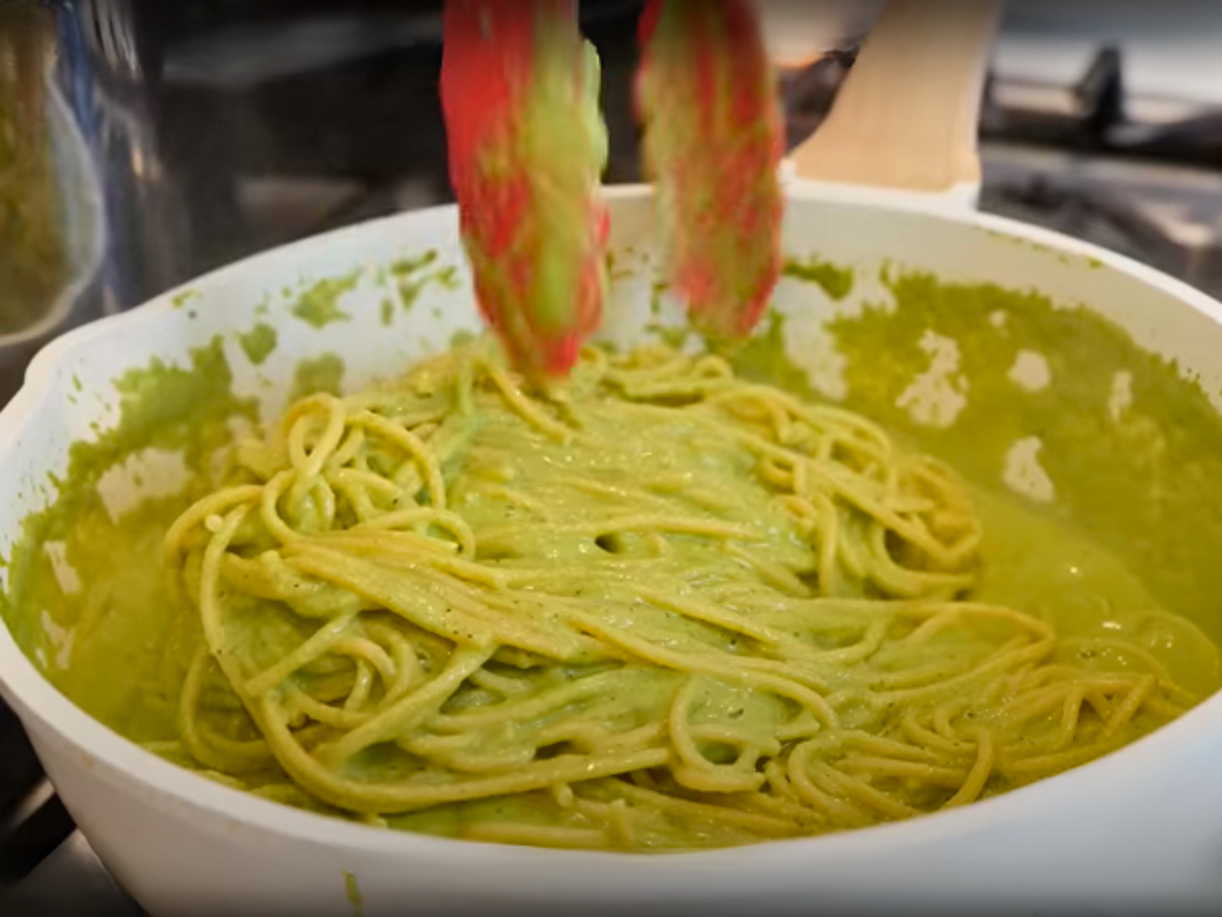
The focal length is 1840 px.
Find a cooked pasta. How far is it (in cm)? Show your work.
Location: (616, 614)
Endpoints: (176, 573), (1202, 638)
Apparent size = √((1202 - 176)² + (638 - 573)²) = 1028 px
Physical size ≈ 20.0 cm
Distance = focal length × physical size / apparent size = 1840 × 20.0 / 1028 = 35.8 cm
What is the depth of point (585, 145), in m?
0.30
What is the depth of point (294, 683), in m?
0.34
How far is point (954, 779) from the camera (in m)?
0.34
